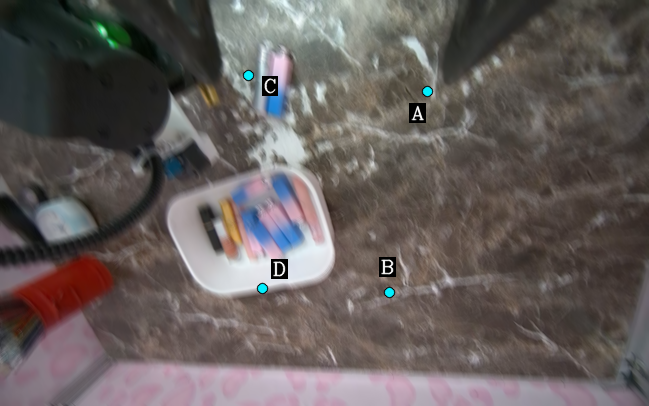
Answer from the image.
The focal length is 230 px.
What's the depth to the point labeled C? Approximately 321mm
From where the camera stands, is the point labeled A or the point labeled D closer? The point labeled A
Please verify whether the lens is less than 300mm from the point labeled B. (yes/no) No
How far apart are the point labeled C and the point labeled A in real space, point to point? Approximately 244mm
